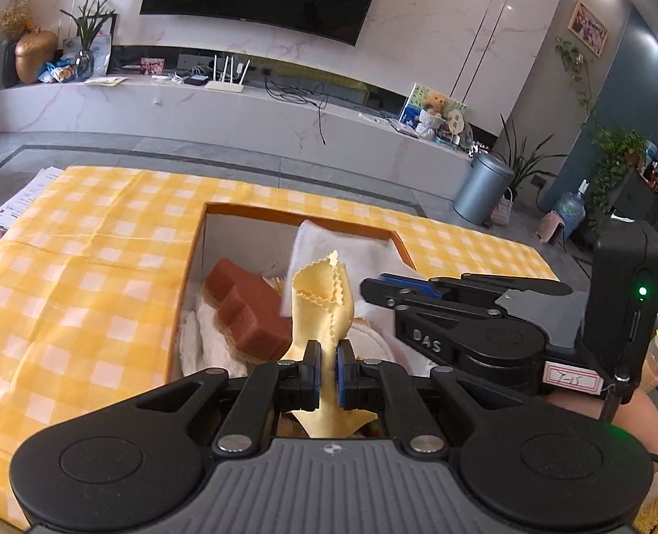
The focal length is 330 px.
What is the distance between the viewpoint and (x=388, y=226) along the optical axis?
1.894 ft

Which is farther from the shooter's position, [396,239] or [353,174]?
[353,174]

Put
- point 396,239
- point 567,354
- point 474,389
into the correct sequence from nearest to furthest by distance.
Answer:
point 474,389
point 567,354
point 396,239

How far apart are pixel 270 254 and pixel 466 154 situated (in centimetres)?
181.2

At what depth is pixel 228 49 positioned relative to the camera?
1.40 m

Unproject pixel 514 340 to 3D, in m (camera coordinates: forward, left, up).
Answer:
(0.133, -0.086, -0.034)

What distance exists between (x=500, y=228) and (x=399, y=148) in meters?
0.84

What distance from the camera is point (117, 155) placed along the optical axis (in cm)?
123.0

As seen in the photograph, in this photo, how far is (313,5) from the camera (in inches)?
47.90

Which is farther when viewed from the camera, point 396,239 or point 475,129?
point 475,129

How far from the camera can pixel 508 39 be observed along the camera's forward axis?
1414mm

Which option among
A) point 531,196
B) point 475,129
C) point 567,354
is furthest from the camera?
point 531,196

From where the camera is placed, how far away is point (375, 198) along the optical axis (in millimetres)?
1574

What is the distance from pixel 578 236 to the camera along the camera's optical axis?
233.2 centimetres

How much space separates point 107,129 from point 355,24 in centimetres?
138.4

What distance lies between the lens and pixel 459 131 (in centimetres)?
174.6

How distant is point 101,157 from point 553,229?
2.75m

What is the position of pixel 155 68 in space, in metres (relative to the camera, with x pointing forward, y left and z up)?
(1.384, 0.956, 1.093)

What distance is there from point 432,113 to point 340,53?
60.3 cm

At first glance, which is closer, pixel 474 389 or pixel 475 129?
pixel 474 389

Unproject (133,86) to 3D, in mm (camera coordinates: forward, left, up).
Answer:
(1232, 962, 893)

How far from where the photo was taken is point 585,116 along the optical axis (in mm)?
1757

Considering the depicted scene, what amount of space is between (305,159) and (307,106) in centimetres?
28.2
